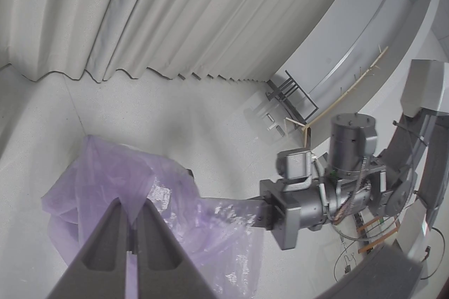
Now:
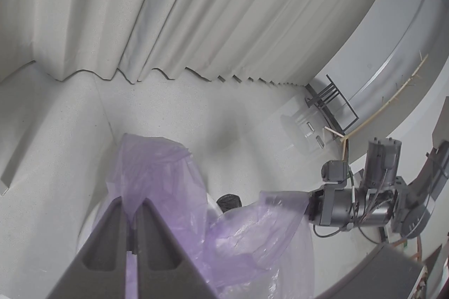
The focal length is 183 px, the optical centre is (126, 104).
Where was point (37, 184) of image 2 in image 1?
[18, 170]
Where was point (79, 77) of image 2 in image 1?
[51, 77]
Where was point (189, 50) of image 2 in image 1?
[149, 52]
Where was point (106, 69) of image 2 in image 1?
[75, 70]
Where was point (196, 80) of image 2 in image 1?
[158, 79]
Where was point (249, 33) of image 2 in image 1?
[203, 35]
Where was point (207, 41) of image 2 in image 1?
[166, 43]
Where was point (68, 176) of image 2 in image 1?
[45, 163]
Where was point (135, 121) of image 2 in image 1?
[102, 115]
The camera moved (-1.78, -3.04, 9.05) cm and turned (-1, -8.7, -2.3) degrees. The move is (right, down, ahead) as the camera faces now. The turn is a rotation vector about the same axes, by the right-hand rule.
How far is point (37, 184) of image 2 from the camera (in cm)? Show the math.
Same point in image 1: (18, 170)
Lens distortion: too large to triangulate
Depth: about 39.4 cm
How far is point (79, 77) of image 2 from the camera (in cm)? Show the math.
Same point in image 1: (51, 77)
Lens distortion: small
Corrected for the turn = (51, 77) rotated by (1, 8.7, 2.3) degrees = (83, 73)
Parallax in x = 83 - 79 = 4 px, too small to triangulate
Depth: about 66.4 cm
